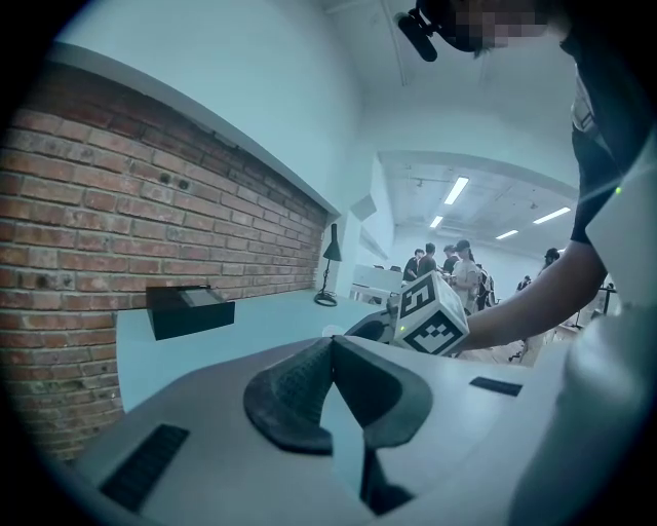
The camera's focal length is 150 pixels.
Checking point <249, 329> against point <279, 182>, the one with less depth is point <249, 329>.
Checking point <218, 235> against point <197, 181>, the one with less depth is point <197, 181>.
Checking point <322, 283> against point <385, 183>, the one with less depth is point <322, 283>.
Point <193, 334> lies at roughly 334 millimeters from the camera.
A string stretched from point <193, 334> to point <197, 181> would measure 530 millimeters.
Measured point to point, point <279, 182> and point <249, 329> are 766 millimeters apart.
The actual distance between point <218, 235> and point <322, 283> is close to 933 millimeters.
